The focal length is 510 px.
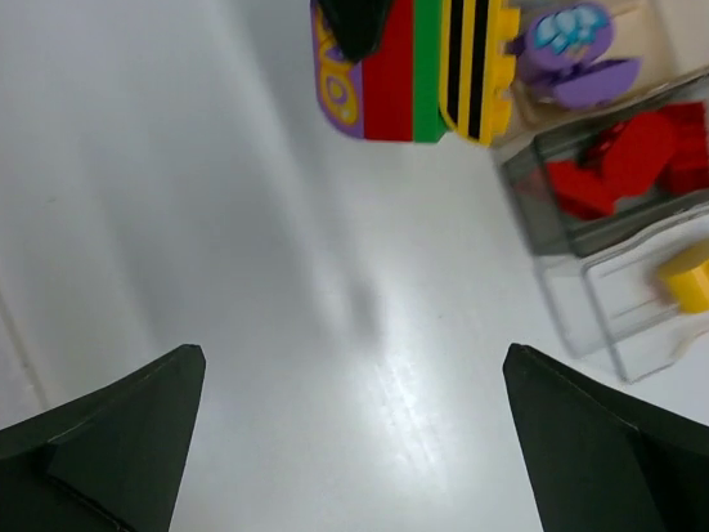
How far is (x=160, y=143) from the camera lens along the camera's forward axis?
34.9 centimetres

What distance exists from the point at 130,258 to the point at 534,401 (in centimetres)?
29.9

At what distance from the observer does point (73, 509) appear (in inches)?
3.18

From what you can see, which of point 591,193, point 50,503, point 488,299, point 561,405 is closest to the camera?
point 50,503

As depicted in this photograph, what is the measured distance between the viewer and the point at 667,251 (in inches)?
14.75

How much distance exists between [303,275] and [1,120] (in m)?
0.225

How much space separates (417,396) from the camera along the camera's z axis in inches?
14.09

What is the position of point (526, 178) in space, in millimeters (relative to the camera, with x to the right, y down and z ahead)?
(112, -57, 329)

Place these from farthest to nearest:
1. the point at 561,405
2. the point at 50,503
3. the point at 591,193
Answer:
1. the point at 591,193
2. the point at 561,405
3. the point at 50,503

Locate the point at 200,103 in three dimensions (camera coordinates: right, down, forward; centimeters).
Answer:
(-10.6, -11.1, 35.2)

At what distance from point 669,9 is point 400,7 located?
307 millimetres

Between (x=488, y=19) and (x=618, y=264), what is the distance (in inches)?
10.62

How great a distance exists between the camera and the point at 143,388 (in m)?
0.107

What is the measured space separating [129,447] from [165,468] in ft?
0.069

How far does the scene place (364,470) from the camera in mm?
354

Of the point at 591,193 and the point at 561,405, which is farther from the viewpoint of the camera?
the point at 591,193

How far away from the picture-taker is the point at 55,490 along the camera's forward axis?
0.250 ft

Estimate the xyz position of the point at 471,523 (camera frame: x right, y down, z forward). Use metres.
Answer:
(0.085, 0.187, 0.359)

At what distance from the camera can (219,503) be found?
1.132ft

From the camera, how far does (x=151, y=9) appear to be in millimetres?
351

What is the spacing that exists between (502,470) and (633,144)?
246mm

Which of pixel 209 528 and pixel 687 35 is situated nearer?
pixel 209 528

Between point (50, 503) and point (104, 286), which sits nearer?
point (50, 503)
